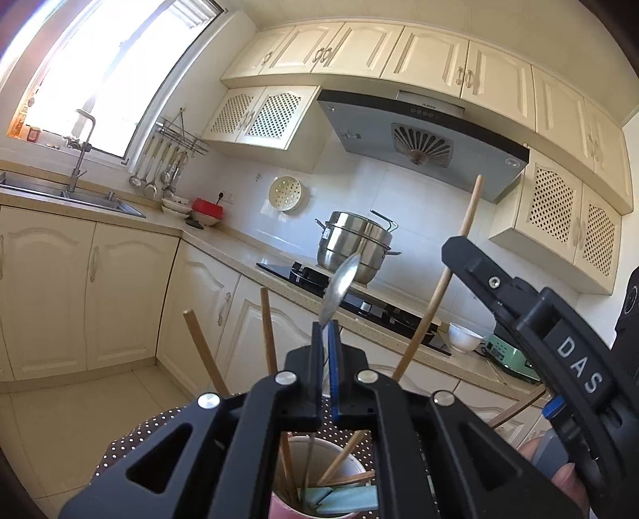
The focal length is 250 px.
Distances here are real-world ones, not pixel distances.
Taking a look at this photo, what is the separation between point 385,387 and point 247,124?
61.57 inches

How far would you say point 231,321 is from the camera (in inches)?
34.45

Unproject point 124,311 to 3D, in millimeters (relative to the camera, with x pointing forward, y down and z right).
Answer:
(807, 192, -865)

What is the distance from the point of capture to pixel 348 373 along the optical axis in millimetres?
86

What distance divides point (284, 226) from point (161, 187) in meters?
0.879

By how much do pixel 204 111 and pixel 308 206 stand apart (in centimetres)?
102.3

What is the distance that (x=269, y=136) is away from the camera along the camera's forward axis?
119.1 centimetres

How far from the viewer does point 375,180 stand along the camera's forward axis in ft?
4.302

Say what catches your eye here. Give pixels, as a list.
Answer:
- metal spoon (341, 287)
- pink cup (279, 505)

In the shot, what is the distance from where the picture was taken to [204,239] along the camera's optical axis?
39.70 inches

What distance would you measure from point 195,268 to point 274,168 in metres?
0.921

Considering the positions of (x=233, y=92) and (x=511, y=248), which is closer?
(x=511, y=248)

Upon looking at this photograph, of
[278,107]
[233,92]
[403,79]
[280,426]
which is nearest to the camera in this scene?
[280,426]

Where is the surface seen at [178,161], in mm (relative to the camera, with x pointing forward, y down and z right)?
(1326, -705, -955)

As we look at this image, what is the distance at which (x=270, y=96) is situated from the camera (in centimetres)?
122.1

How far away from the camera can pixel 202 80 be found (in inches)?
45.11

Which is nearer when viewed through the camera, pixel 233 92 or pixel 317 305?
pixel 317 305

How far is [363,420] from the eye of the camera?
0.219ft
